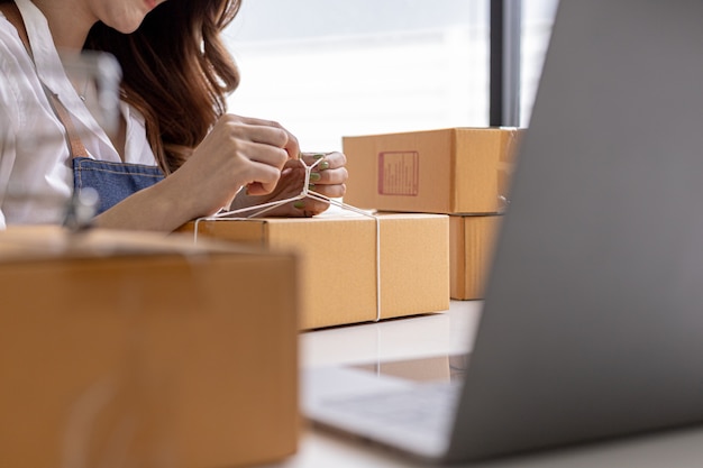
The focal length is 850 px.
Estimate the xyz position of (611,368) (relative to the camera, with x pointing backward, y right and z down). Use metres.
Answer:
(-0.41, 0.13, 0.07)

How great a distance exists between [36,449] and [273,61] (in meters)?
2.86

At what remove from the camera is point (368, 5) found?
304 centimetres

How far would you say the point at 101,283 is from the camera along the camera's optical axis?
0.35 metres

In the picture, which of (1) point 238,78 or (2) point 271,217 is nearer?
(2) point 271,217

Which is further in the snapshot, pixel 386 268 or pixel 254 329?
pixel 386 268

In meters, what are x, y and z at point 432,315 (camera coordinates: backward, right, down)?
(-0.95, 0.09, 0.09)

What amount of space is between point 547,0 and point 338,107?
8.36ft

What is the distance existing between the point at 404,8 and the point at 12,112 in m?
2.00

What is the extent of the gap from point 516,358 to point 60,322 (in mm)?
195

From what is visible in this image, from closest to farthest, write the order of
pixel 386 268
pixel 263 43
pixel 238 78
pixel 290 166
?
pixel 386 268, pixel 290 166, pixel 238 78, pixel 263 43

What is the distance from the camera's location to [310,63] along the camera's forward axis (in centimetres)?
306

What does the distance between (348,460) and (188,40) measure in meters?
1.27

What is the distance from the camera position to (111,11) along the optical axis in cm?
139

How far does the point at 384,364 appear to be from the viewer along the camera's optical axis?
634mm

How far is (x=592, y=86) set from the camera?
1.24 ft

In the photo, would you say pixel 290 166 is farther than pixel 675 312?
Yes

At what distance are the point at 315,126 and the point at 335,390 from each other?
2.47m

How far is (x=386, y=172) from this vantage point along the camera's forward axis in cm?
126

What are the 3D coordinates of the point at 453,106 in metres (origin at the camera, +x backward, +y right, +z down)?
(-2.69, 0.32, -0.41)

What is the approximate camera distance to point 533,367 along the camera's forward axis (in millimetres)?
383

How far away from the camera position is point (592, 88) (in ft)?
1.24

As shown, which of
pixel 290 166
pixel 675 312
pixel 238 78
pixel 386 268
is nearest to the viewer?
pixel 675 312
